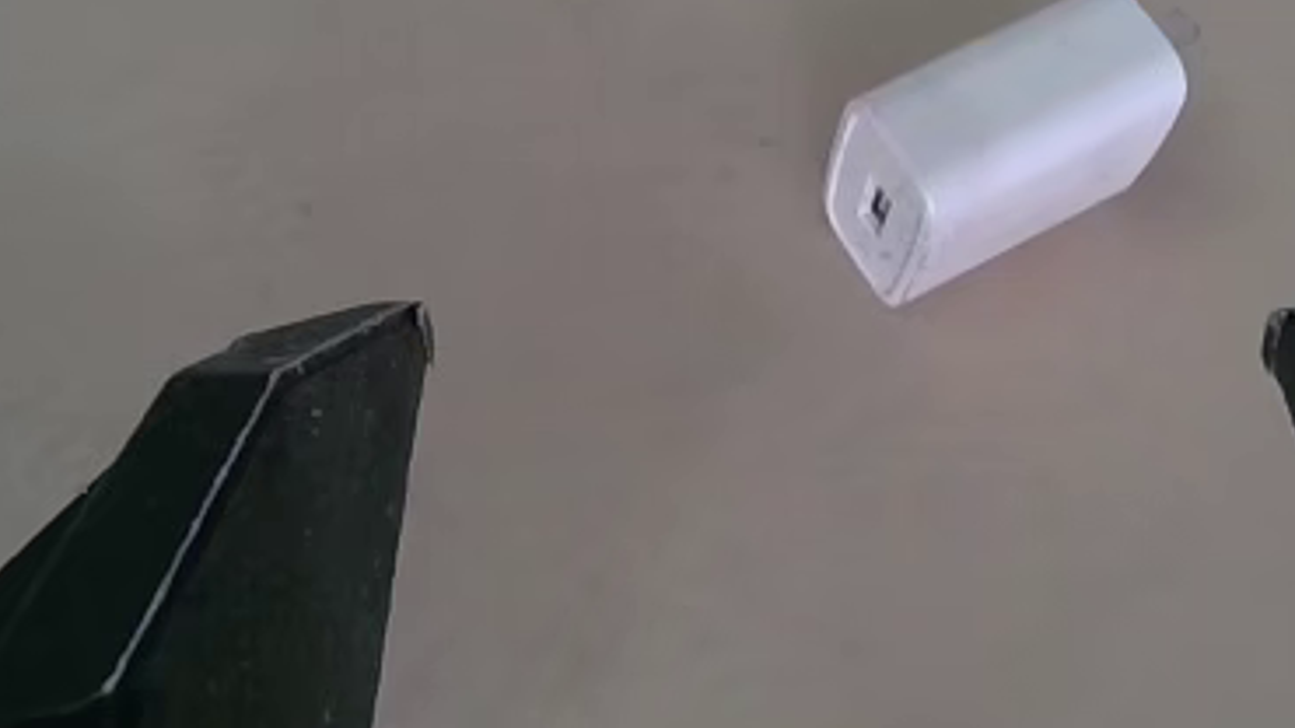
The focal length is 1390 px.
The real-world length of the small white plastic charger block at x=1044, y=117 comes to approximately 6 cm.
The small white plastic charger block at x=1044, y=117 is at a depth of 20 cm.
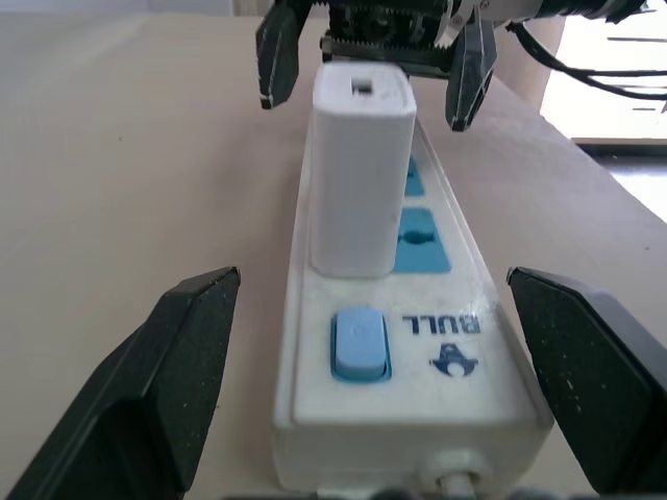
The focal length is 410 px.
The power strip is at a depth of 9 cm.
